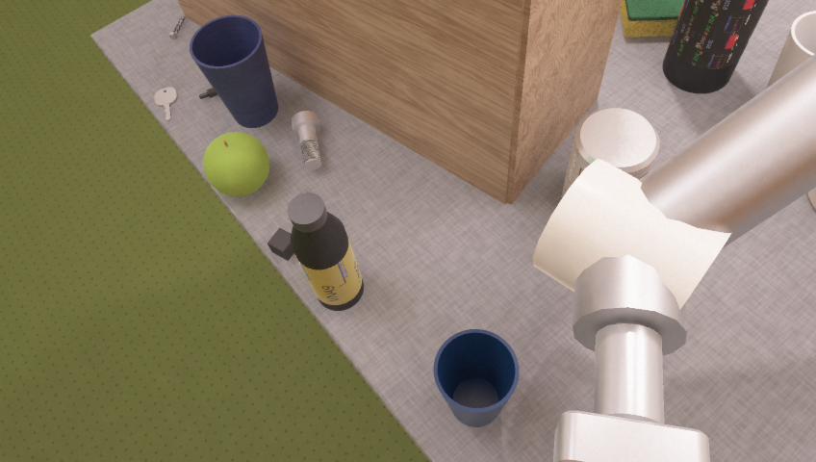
Is the key at [166, 99] nearer to the point the photo was taken from than the spot at pixel [308, 383]?
Yes
How far does the cup at [242, 77] lie from the point of view of this shot?
683 millimeters
Please tell me the depth of the block at [281, 244] as seen from the camera.
657 millimeters
From this vantage point, how far off is the bottle at [324, 253]?
542 millimeters
How far off is the spot at pixel [802, 150] from whoever took this picture?
407 millimeters
When you look at this picture and think about how far things are from the camera, which would you say is nearer, the spot at pixel [324, 81] or the spot at pixel [564, 64]?
The spot at pixel [564, 64]
Check if the spot at pixel [143, 182] is closer to camera than the spot at pixel [487, 398].
No
If I'm looking through this camera, how far away is the spot at pixel [288, 234]?
663 millimeters
